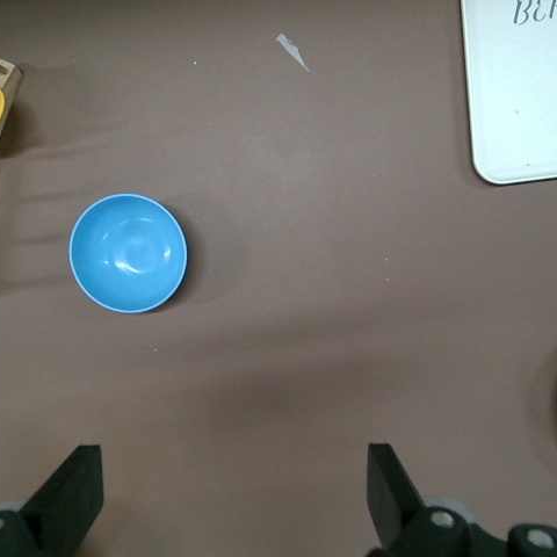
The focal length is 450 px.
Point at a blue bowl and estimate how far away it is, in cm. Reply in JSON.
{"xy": [128, 244], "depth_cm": 54.7}
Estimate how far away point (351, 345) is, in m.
0.562
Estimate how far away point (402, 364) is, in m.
0.563
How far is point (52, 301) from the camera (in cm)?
56.9
